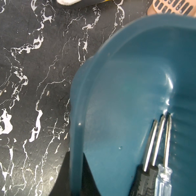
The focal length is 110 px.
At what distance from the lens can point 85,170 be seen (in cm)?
7.3

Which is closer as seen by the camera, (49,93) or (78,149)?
(78,149)

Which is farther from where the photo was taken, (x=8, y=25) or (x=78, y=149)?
(x=8, y=25)

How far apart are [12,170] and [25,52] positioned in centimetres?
19.3

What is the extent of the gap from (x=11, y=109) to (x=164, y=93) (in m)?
0.234

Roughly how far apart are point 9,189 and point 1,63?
201 millimetres

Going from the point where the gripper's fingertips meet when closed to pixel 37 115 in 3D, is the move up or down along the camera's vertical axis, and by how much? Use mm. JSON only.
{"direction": "up", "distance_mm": 19}

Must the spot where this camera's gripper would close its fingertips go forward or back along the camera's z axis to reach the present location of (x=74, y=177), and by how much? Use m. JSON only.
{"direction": "back", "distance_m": 0.032}

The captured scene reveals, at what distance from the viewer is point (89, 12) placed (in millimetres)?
226

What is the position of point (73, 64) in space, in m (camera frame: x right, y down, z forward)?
(-0.049, -0.060, 0.205)

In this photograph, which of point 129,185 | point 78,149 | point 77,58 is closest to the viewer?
point 78,149

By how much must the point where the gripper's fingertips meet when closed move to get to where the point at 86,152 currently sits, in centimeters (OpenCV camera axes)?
(0.4, 1.3, 4.1)

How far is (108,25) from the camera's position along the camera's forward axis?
9.24 inches

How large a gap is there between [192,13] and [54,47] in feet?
0.950

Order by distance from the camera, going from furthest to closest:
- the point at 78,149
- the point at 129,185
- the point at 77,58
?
the point at 77,58, the point at 129,185, the point at 78,149

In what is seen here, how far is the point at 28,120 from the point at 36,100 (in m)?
0.034

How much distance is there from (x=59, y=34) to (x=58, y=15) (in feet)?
0.129

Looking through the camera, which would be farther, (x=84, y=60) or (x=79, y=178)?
(x=84, y=60)

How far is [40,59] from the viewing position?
0.620ft

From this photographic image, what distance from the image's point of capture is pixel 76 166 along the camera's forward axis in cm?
6.2

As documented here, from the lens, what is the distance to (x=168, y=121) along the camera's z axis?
168 mm

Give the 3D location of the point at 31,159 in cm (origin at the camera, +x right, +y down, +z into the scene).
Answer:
(-11.3, 9.7, 16.9)

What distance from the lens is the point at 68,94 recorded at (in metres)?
0.197

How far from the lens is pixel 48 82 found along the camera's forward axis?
0.620 feet

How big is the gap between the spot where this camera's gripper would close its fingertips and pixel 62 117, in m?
0.108

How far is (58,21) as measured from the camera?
20.6 cm

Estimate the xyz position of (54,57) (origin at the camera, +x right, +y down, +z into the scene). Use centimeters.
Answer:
(-8.4, -7.3, 19.7)
